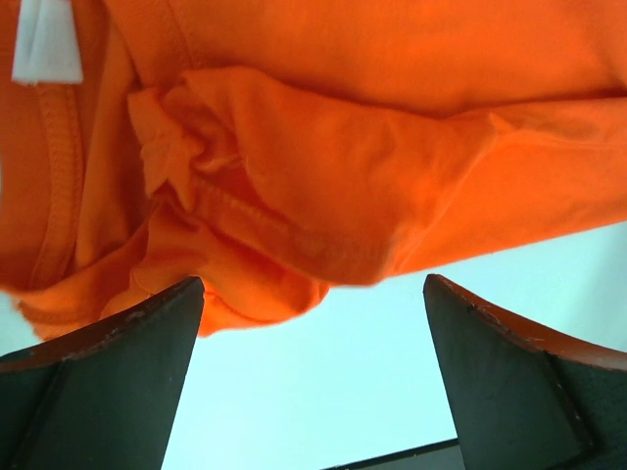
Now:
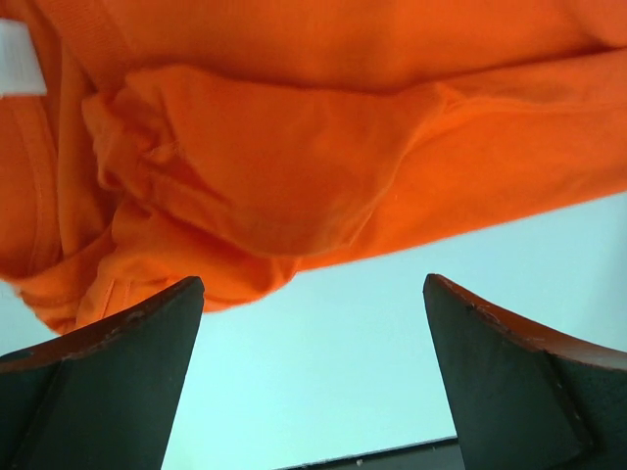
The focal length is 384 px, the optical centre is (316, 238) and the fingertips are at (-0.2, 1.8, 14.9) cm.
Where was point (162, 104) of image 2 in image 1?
[226, 108]
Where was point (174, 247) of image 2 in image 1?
[217, 264]
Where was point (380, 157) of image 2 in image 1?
[440, 183]
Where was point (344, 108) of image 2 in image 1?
[409, 130]
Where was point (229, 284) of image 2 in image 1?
[268, 304]
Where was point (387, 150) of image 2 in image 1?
[447, 177]
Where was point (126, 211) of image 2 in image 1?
[162, 221]
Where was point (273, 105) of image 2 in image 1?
[343, 121]
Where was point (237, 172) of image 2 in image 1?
[302, 191]
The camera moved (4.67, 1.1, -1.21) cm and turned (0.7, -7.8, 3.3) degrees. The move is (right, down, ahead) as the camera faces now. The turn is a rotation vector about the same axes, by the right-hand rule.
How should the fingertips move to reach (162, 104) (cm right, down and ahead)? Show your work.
Match in image 1: (226, 108)
Lens distortion: small
Without the rotation = (226, 108) rotated by (-0.7, 7.8, -3.3) degrees = (273, 120)
Shift in x = 273 - 162 = 111 px
Pixels from centre = 273 - 316 = -43 px
Depth = (focal length · move right - pixels from centre · move ahead) / shift = (384 · 4.67 - (-43) · (-1.21)) / 111 = (1793.28 - 52.03) / 111 = 1741.25 / 111 = 15.7 cm
Right of the camera = (x - centre x) · depth / focal length = (162 - 316) · 15.7 / 384 = -6.3 cm
Down from the camera = (y - centre y) · depth / focal length = (104 - 238) · 15.7 / 384 = -5.5 cm
Offset = (right, down, depth) - fingertips = (-6.3, -5.5, 15.7) - (-0.2, 1.8, 14.9) = (-6.1, -7.3, 0.8) cm
Between the fingers? no
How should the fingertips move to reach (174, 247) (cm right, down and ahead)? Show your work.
Match in image 1: (217, 264)
Lens distortion: small
Without the rotation = (217, 264) rotated by (-0.7, 7.8, -3.3) degrees = (273, 272)
Shift in x = 273 - 174 = 99 px
Pixels from centre = 273 - 316 = -43 px
Depth = (focal length · move right - pixels from centre · move ahead) / shift = (384 · 4.67 - (-43) · (-1.21)) / 99 = (1793.28 - 52.03) / 99 = 1741.25 / 99 = 17.6 cm
Right of the camera = (x - centre x) · depth / focal length = (174 - 316) · 17.6 / 384 = -6.5 cm
Down from the camera = (y - centre y) · depth / focal length = (247 - 238) · 17.6 / 384 = 0.4 cm
Offset = (right, down, depth) - fingertips = (-6.5, 0.4, 17.6) - (-0.2, 1.8, 14.9) = (-6.3, -1.4, 2.7) cm
Between the fingers? no
